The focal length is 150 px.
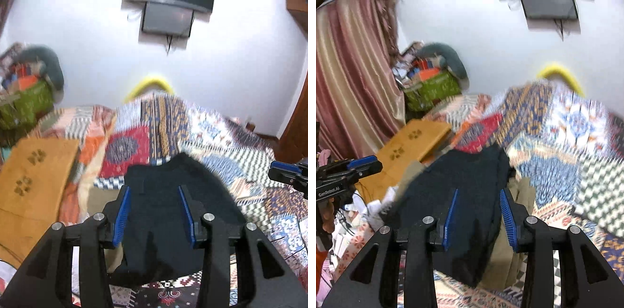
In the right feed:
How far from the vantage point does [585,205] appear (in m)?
0.175

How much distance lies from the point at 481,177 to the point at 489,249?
0.420 feet

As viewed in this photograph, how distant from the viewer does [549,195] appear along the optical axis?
0.209 m

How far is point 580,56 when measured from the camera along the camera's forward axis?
67.0 centimetres

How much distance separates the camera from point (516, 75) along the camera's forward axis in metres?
1.135

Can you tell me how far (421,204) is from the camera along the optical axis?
26.5 cm

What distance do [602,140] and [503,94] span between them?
39.3 cm

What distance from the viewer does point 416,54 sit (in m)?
1.299

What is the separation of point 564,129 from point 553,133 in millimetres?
40

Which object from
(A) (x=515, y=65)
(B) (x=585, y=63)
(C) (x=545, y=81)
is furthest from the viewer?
(A) (x=515, y=65)

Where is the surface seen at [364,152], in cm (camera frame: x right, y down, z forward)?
(-110.5, -2.6, 124.9)

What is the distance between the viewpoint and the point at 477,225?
0.200 meters

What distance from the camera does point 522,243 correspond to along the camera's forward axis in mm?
61

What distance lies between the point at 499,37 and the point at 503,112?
1.000 metres

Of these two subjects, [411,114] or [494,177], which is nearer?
[494,177]

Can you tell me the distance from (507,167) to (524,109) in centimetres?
23.9

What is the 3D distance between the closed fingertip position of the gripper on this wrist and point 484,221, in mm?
98

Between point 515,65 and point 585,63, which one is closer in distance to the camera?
point 585,63

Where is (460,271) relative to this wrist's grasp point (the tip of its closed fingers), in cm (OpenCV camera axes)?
(-2.4, 11.9, 2.5)

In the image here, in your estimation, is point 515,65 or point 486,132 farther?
point 515,65

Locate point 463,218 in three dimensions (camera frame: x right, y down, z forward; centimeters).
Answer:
(-1.1, 9.8, 21.1)

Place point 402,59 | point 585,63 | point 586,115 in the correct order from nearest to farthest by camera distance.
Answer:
point 586,115
point 585,63
point 402,59

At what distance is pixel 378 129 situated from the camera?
52.48 inches

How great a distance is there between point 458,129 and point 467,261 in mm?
620

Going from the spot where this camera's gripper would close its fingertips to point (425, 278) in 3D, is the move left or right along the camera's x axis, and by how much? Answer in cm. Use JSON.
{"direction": "left", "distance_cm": 2.8}

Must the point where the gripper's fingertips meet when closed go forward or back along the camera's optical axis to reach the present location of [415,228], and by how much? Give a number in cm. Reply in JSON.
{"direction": "back", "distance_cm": 5.9}

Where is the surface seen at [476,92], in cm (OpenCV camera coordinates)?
(6.8, -68.0, 152.2)
